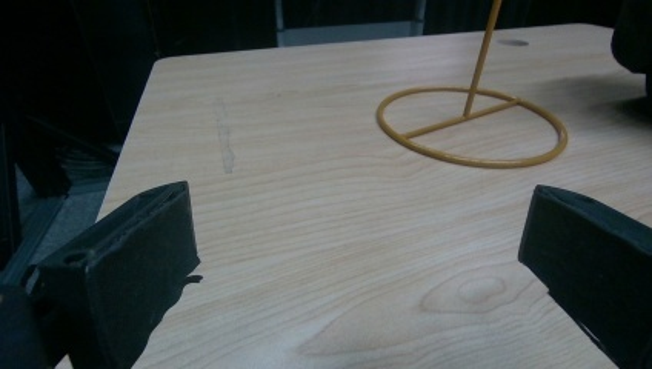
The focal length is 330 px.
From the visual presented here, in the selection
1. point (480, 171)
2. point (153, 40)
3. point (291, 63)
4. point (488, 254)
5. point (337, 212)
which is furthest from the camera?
point (153, 40)

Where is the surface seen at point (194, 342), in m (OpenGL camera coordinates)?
(-0.054, -0.065, -0.137)

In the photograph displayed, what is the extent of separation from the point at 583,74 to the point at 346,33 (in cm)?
154.2

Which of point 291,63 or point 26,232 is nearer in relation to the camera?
point 291,63

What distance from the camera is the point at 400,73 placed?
42.1cm

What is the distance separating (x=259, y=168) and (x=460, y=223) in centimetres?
14.1

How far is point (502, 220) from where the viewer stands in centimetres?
19.6

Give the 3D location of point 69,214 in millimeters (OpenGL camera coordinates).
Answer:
(-869, -100, -1122)

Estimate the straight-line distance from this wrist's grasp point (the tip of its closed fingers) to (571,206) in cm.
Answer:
6.0

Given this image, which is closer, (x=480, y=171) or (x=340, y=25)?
(x=480, y=171)

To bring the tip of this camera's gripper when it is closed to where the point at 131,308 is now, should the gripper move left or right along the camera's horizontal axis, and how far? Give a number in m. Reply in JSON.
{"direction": "left", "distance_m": 0.046}

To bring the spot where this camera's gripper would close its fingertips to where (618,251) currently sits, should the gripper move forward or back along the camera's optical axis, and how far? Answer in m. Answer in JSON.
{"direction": "back", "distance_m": 0.049}

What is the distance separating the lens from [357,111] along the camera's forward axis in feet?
1.066

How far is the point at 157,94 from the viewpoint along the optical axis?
0.369m

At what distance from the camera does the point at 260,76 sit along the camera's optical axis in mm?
420

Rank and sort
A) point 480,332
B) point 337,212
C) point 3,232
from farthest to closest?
point 3,232 > point 337,212 > point 480,332

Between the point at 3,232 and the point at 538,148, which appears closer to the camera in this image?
the point at 538,148

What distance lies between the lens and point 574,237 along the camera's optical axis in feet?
0.244

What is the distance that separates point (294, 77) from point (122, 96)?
1.192 meters

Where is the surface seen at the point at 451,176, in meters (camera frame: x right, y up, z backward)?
(0.087, 0.006, -0.233)

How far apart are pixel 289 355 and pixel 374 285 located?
5.1 centimetres

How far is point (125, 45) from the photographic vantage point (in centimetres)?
121.8

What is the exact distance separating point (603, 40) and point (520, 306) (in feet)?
2.069

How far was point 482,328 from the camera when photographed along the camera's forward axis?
0.460 feet

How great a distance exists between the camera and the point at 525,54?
49.0 cm

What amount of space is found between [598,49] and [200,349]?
659 mm

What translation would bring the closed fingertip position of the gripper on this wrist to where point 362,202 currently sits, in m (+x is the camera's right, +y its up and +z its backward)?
(0.013, -0.003, -0.098)
